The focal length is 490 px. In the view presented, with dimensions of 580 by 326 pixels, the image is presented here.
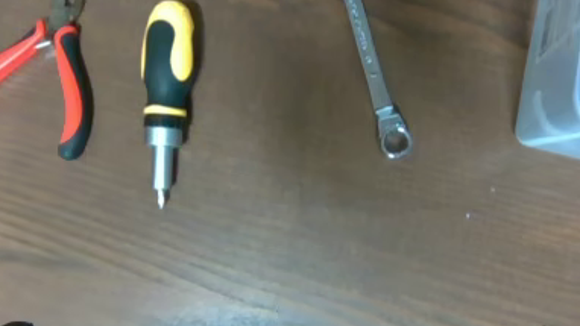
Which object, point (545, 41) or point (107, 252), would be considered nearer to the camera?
point (545, 41)

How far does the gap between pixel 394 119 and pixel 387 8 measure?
0.233ft

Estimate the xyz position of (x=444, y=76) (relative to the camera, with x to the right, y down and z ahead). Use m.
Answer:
(0.093, -0.052, 0.301)

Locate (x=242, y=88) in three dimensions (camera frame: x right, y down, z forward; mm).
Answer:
(-29, -45, 305)

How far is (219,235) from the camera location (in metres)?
0.294

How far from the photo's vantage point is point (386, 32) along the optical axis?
0.306 m

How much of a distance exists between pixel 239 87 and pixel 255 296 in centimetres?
12.7

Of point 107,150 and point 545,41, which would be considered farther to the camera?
point 107,150

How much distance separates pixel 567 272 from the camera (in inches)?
11.19

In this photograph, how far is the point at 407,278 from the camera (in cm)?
28.7

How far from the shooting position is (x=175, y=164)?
0.983 ft

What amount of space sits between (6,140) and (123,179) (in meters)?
0.080

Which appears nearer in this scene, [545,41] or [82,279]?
[545,41]

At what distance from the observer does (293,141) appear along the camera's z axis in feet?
0.982

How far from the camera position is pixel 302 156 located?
0.298 metres

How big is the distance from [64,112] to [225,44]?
109mm

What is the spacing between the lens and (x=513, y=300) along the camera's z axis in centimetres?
28.3

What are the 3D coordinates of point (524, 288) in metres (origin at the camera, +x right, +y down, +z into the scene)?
(0.136, 0.073, 0.284)

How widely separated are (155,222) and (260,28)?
13.6 cm

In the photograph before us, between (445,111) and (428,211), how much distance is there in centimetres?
6.1

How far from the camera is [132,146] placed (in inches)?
11.90
